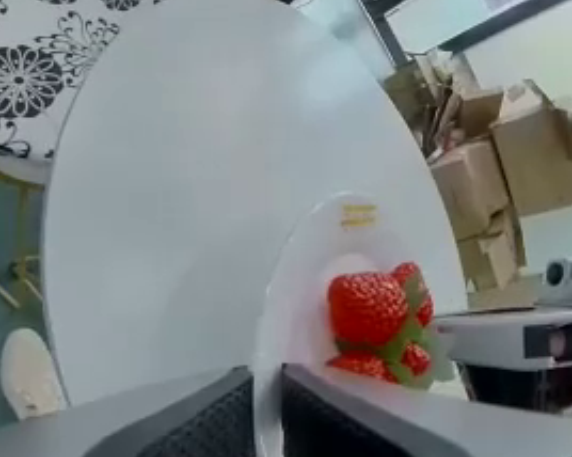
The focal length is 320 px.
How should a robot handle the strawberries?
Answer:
Grip them lightly so they don't get squashed or knocked out of place.
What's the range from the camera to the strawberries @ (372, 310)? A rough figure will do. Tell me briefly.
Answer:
About 14 cm from the camera.
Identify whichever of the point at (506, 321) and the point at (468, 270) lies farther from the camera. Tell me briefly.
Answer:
Looks like the point at (468, 270).
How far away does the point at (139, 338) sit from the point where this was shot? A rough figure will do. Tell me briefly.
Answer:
Roughly 11 cm.
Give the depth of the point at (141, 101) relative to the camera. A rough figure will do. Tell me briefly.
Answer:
Approximately 14 cm.
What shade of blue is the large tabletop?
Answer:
It's white, not blue.
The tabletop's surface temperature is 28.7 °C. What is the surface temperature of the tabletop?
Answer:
28.7 °C
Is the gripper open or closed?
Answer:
It looks closed on the rim of the dish.
